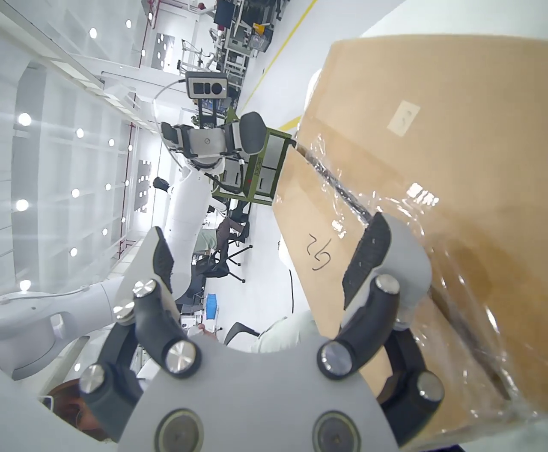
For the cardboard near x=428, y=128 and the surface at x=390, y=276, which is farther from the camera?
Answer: the cardboard near x=428, y=128
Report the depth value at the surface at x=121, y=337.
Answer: 6.8 cm
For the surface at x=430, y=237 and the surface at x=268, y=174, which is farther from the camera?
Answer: the surface at x=268, y=174
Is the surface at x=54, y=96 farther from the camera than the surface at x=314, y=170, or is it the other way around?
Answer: the surface at x=54, y=96
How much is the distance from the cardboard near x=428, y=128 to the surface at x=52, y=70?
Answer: 650.5 cm
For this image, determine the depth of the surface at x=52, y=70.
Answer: 374.6 cm
